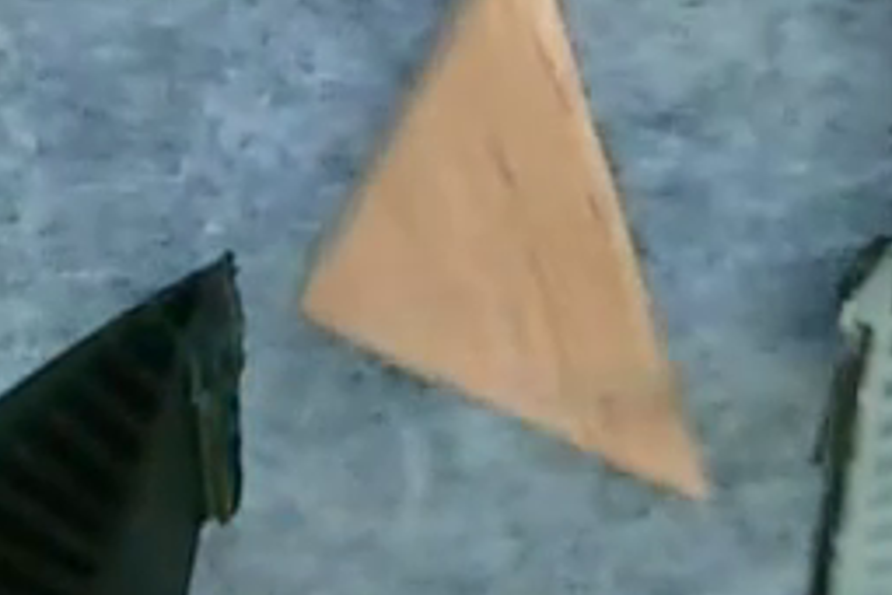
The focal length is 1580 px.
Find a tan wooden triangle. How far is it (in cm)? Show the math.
Pixel: (508, 225)
Edges: (302, 296), (618, 196)
Span in pixels = sqrt((618 - 302)**2 + (296 - 196)**2) = 331 px
Physical span ~ 2.4 cm
Depth = focal length * physical span / span in pixels = 1580 * 2.4 / 331 = 11.5 cm
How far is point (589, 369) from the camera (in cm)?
11.5
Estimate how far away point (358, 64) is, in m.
0.12
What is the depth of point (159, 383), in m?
0.11
